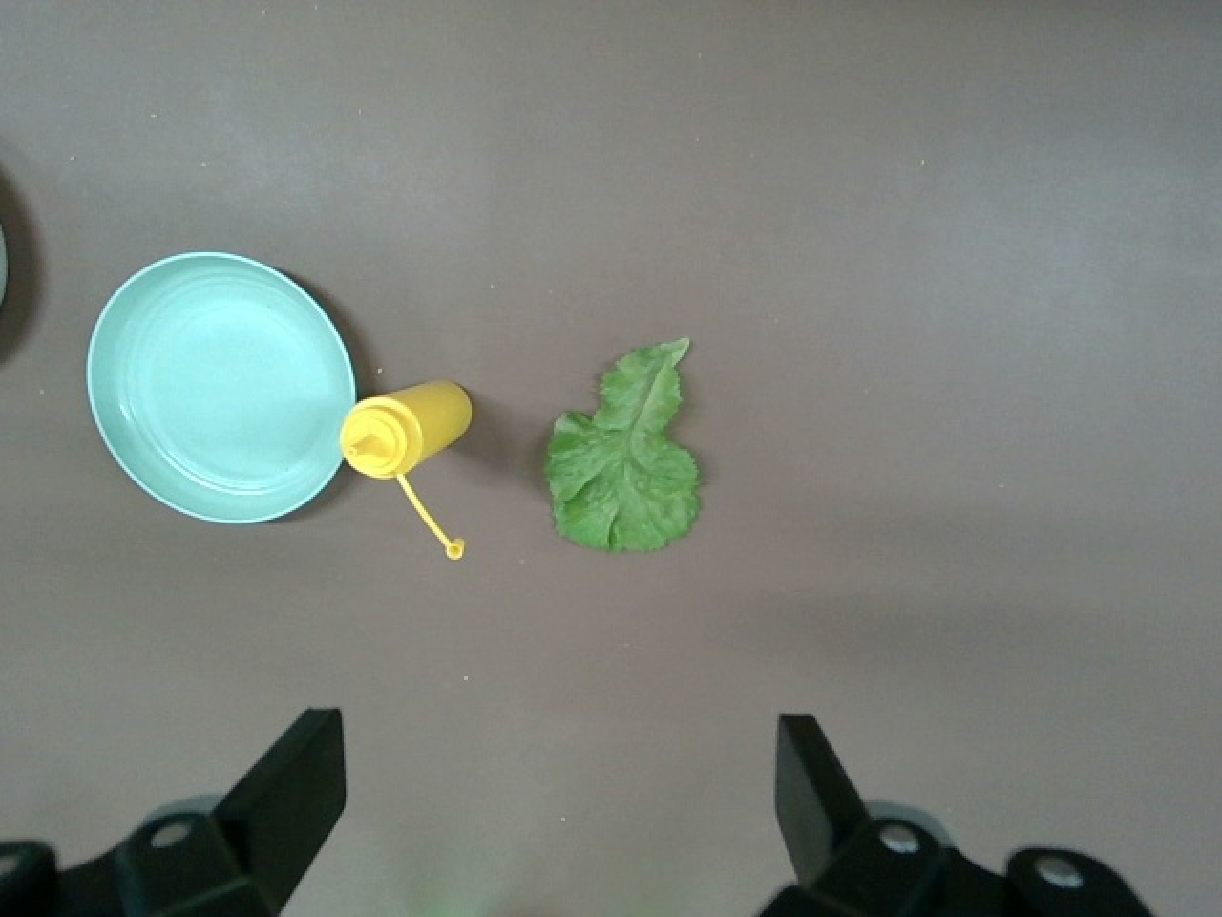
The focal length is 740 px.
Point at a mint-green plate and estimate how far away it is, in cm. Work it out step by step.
Position in the image: (222, 386)
Edge pixels: (190, 514), (248, 258)
Apparent span = √((248 - 190)² + (514 - 258)²) = 262 px
True span ≈ 19.8 cm
Distance from the camera = focal length · true span / apparent span = 740 · 19.8 / 262 = 55.9 cm
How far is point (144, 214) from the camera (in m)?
0.536
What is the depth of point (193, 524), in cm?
58.4
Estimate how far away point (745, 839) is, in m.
0.628
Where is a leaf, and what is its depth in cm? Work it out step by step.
Position in the image: (621, 478)
Edge pixels: (614, 367), (628, 549)
Apparent span = √((628 - 614)² + (549 - 367)²) = 183 px
True span ≈ 14.1 cm
Distance from the camera = focal length · true span / apparent span = 740 · 14.1 / 183 = 57.0 cm
